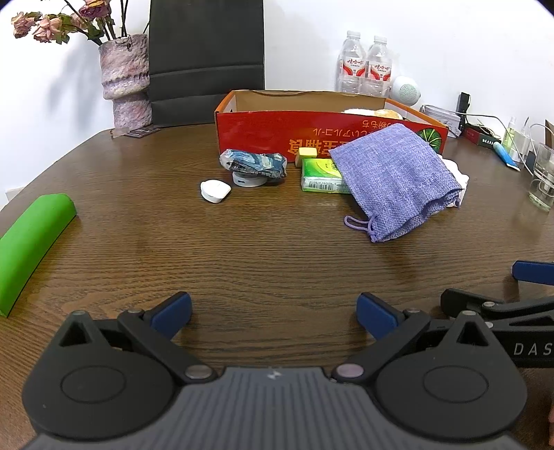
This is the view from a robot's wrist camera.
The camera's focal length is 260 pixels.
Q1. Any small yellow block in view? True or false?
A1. True

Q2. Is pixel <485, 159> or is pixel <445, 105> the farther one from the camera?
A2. pixel <445, 105>

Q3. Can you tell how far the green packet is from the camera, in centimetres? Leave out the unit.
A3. 25.9

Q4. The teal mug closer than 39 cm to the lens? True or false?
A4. No teal mug in this image

